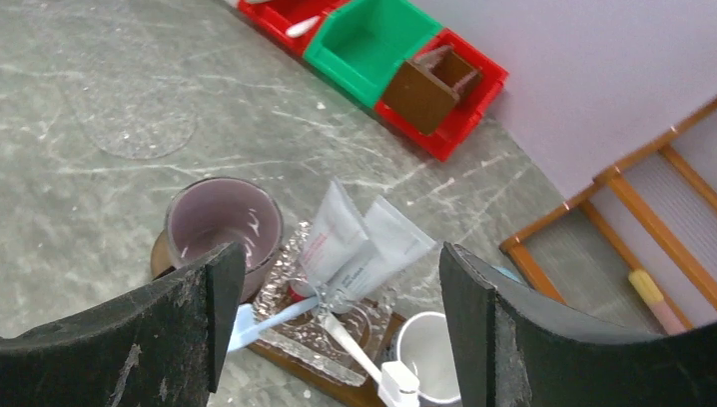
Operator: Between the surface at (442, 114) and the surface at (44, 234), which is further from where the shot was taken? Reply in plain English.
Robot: Between the surface at (44, 234) and the surface at (442, 114), the one lying at greater depth is the surface at (442, 114).
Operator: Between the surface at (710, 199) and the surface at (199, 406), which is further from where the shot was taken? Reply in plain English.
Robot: Between the surface at (199, 406) and the surface at (710, 199), the one lying at greater depth is the surface at (710, 199).
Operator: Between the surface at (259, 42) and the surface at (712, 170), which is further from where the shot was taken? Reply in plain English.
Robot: Between the surface at (712, 170) and the surface at (259, 42), the one lying at greater depth is the surface at (259, 42).
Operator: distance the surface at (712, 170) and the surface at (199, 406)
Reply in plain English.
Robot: Between the surface at (712, 170) and the surface at (199, 406), the distance is 60.5cm.
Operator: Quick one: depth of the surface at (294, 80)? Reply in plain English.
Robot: By my estimate, the surface at (294, 80) is 60.0cm from the camera.
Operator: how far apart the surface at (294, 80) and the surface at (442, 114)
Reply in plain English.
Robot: A straight line from the surface at (294, 80) to the surface at (442, 114) would be 22.1cm long.
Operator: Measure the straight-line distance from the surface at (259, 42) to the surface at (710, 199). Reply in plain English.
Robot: Measured point to point, the surface at (259, 42) and the surface at (710, 199) are 60.4cm apart.
